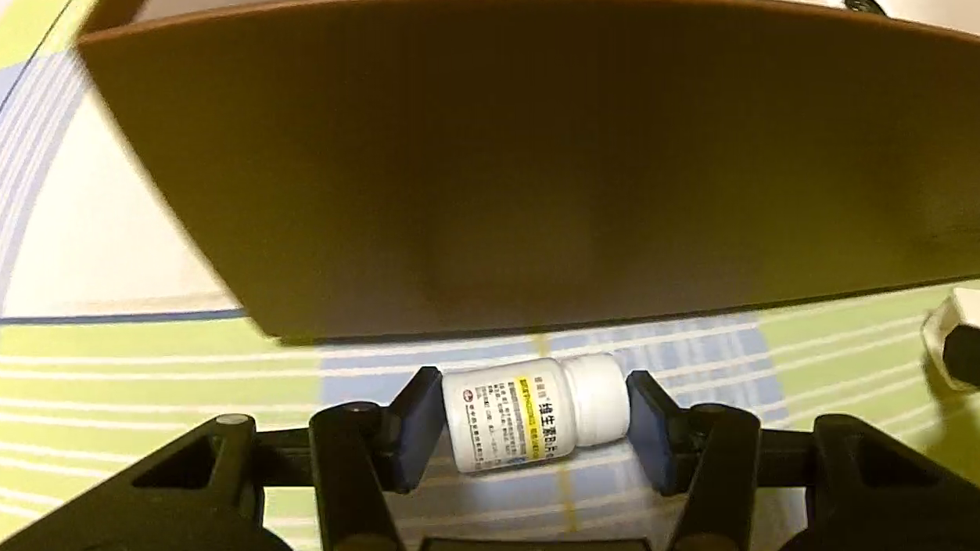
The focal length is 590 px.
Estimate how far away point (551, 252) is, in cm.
14.0
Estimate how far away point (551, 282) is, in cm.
15.3
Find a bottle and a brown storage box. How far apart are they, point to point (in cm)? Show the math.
Bottle: pixel (522, 412), depth: about 13.8 cm
Brown storage box: pixel (466, 158), depth: about 10.7 cm
Difference in the image plane: about 5.8 cm
Depth difference = 13.8 - 10.7 = 3.1 cm
Total distance = sqrt(difference in the image plane^2 + depth difference^2) = sqrt(5.8^2 + 3.1^2) = 6.6 cm
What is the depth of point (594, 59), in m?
0.090
